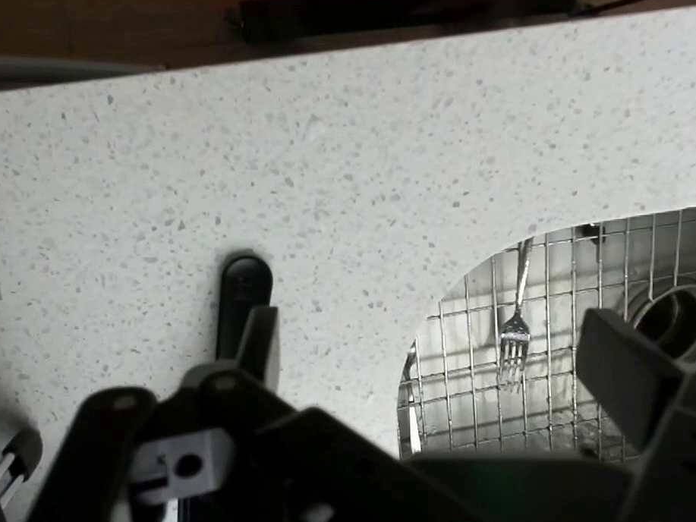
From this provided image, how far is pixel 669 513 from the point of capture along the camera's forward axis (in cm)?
7.5

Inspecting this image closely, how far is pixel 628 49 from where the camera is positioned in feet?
0.897

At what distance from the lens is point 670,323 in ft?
2.055

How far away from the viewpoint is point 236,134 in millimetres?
251

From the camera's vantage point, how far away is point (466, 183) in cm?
27.6

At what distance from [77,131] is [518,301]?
417 millimetres

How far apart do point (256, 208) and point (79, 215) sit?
79 mm

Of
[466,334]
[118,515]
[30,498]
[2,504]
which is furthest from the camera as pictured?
[466,334]

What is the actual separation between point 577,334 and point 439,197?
1.193 feet

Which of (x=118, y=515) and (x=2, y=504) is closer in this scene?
(x=118, y=515)

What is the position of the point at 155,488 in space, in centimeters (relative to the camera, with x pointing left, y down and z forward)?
(3.8, 4.5, 10.9)

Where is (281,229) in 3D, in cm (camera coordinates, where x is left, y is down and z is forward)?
(3.2, -1.5, 26.5)

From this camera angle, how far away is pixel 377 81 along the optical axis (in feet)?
0.841

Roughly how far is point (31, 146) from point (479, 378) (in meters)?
0.457

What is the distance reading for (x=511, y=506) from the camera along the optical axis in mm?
85

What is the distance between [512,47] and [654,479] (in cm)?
22.6

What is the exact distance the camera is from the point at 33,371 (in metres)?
0.261

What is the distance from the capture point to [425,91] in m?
0.261

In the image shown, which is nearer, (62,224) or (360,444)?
(360,444)

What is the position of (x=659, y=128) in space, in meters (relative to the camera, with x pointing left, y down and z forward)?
(-0.155, -0.066, 0.287)

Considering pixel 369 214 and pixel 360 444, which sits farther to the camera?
pixel 369 214

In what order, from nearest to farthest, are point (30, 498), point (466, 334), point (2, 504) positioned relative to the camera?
point (2, 504) → point (30, 498) → point (466, 334)

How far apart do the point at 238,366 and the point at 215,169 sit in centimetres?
14.9
